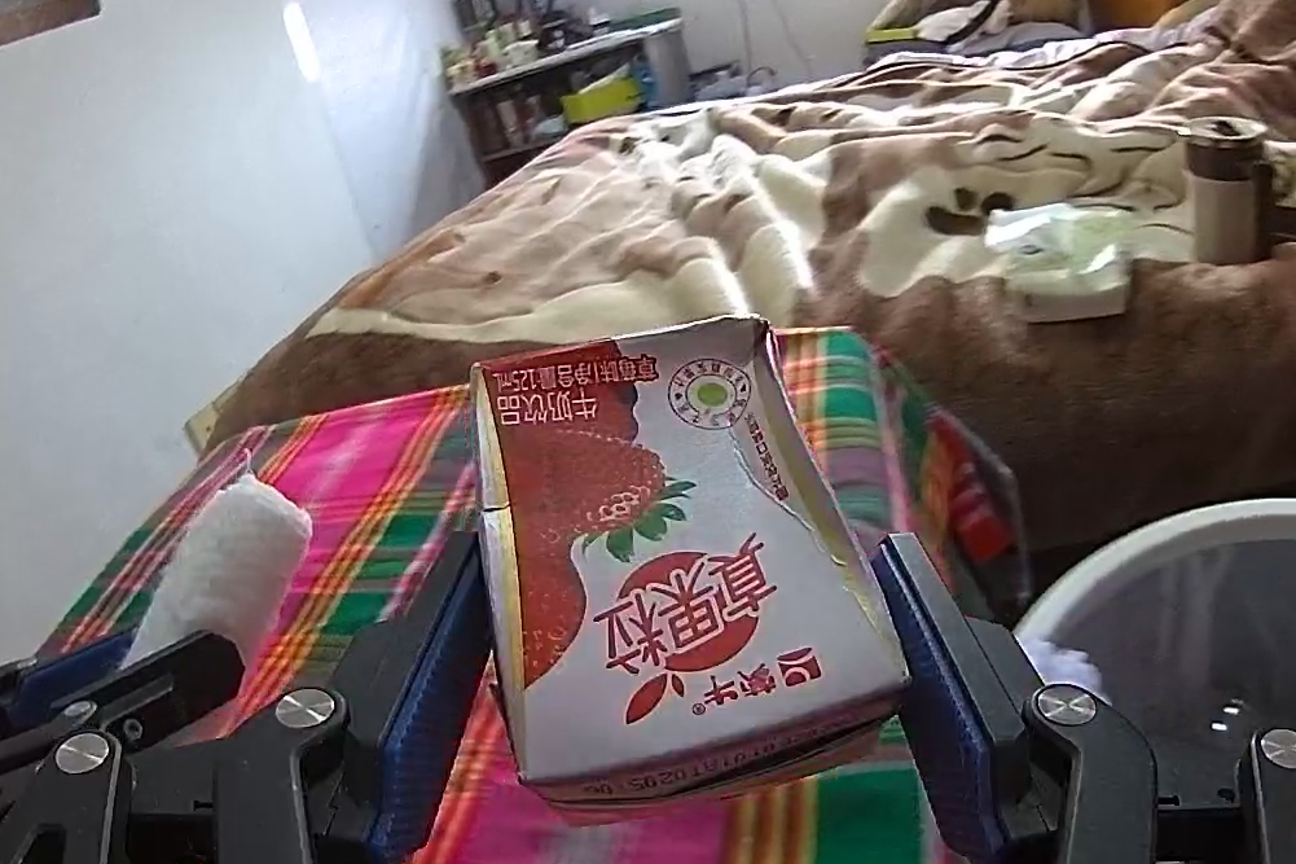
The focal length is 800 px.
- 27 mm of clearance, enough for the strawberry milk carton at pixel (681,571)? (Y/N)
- N
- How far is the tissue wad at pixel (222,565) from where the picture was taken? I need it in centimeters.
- approx. 16.6 cm
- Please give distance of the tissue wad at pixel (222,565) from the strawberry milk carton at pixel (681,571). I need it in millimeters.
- approx. 128 mm
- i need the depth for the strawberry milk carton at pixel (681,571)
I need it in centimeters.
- approx. 10.3 cm
